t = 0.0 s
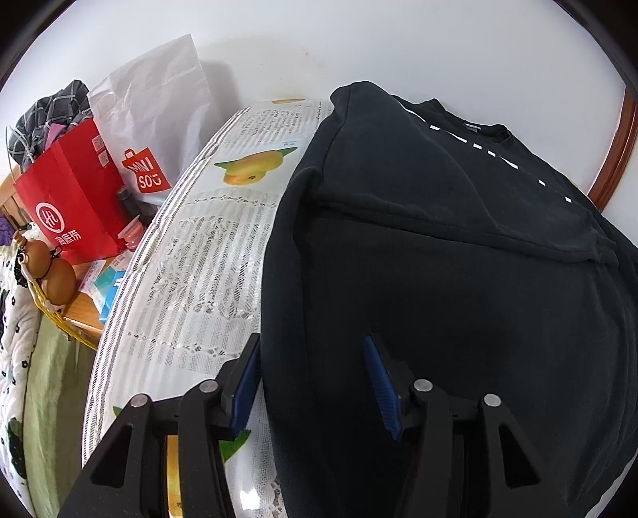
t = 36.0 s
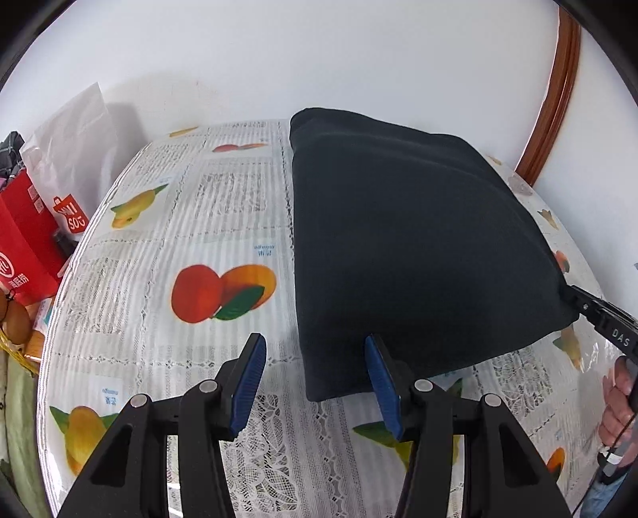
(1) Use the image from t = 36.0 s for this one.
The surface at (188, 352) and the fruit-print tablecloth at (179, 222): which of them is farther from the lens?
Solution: The fruit-print tablecloth at (179, 222) is farther.
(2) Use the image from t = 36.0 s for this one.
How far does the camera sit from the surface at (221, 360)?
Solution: About 14.5 cm from the camera.
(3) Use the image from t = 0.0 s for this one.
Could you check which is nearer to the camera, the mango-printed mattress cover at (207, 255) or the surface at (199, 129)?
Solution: I'd say the mango-printed mattress cover at (207, 255).
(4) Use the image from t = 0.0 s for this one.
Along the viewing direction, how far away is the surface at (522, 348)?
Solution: 11.2 cm from the camera.
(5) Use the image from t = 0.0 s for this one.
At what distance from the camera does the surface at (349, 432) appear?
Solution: 9.7 cm from the camera.
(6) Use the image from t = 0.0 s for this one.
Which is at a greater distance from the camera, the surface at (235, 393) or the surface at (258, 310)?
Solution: It's the surface at (258, 310).
